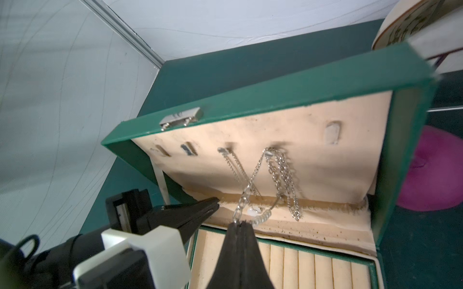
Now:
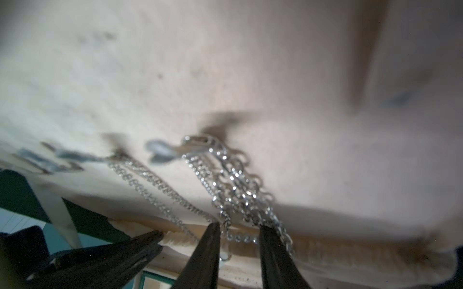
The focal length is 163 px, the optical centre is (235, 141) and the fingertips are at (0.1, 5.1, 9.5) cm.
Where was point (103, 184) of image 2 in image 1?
[198, 164]
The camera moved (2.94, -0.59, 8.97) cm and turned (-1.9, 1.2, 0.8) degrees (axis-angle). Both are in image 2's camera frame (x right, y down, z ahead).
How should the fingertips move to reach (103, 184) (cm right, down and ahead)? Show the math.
In image 1: (198, 164)
Lens distortion: small
Corrected for the turn = (198, 164) rotated by (1.9, -1.2, -0.8) degrees = (195, 159)
Disparity in x = 195 - 103 = 92 px
Pixels from centre = 195 - 235 = -40 px
Depth = (focal length · move right - pixels from centre · move ahead) / disparity = (163 · 2.94 - (-40) · 8.97) / 92 = (479.22 - (-358.8)) / 92 = 838.02 / 92 = 9.1 cm
Right of the camera ≈ -7.4 cm
Down from the camera ≈ 2.2 cm
Offset = (right, down, depth) - fingertips = (-7.4, 2.2, 9.1) - (0.1, 5.1, 9.5) = (-7.5, -2.9, -0.4) cm
Would the fingertips close on that exact spot? no
